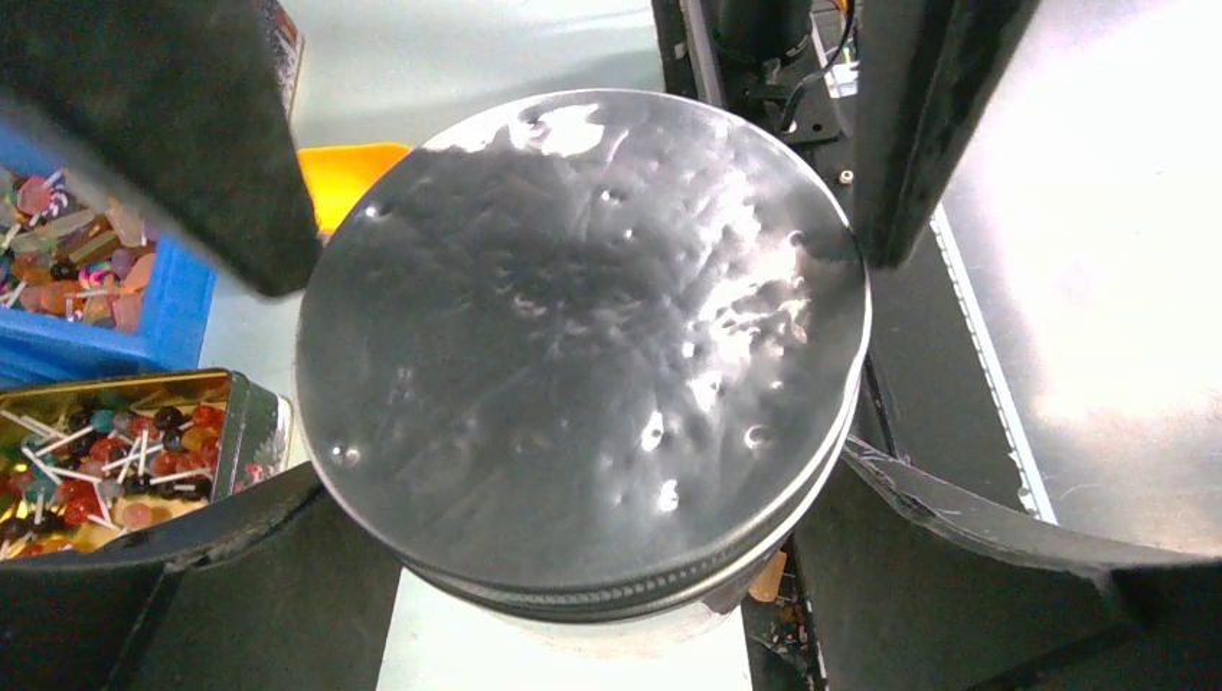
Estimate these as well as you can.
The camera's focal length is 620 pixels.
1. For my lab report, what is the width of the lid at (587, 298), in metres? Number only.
0.078
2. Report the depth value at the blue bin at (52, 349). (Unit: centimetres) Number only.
32.7
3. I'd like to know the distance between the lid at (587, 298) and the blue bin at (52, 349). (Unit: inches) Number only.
15.0
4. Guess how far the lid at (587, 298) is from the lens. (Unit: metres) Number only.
0.087
